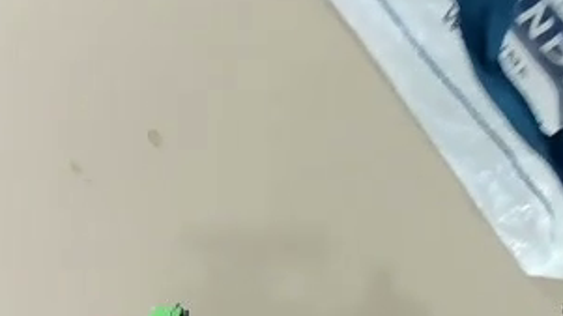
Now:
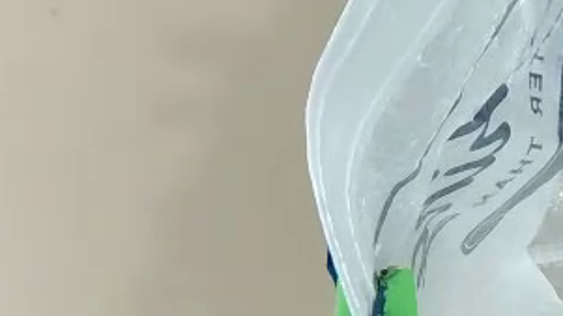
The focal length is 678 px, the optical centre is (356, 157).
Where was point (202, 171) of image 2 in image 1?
[254, 275]
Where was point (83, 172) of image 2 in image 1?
[152, 311]
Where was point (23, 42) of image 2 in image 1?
[68, 216]
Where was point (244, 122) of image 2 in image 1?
[276, 222]
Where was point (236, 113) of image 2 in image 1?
[267, 217]
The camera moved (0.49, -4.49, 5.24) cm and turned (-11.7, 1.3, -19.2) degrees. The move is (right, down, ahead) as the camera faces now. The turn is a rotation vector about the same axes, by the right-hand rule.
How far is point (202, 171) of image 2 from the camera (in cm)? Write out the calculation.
Match in image 1: (254, 275)
Lens distortion: small
Corrected for the turn = (254, 275) rotated by (11.7, -1.3, 19.2) degrees = (229, 96)
Shift in y = 96 - 171 = -75 px
Pixels from centre = 96 - 157 = -61 px
Depth = (focal length × move down - pixels from centre × move ahead) / shift = (678 × (-4.49) - (-61) × 5.24) / (-75) = (-3044.22 - (-319.64)) / (-75) = -2724.58 / (-75) = 36.3 cm
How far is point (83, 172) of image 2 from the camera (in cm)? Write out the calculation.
Match in image 1: (152, 311)
Lens distortion: too large to triangulate
Depth by eye ≈ 37.1 cm
